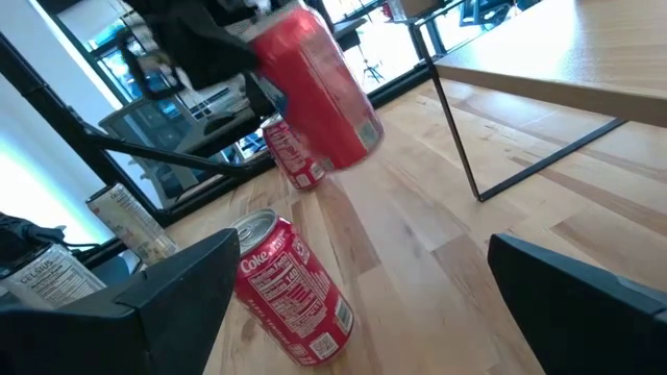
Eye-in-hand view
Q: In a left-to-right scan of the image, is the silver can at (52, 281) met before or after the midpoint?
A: before
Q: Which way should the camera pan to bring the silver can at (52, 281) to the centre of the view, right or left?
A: left
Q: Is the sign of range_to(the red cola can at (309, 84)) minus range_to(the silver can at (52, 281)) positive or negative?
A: negative
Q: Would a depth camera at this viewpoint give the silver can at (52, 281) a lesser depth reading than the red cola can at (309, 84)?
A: no
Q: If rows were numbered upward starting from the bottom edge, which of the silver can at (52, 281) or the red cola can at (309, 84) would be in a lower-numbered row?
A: the silver can
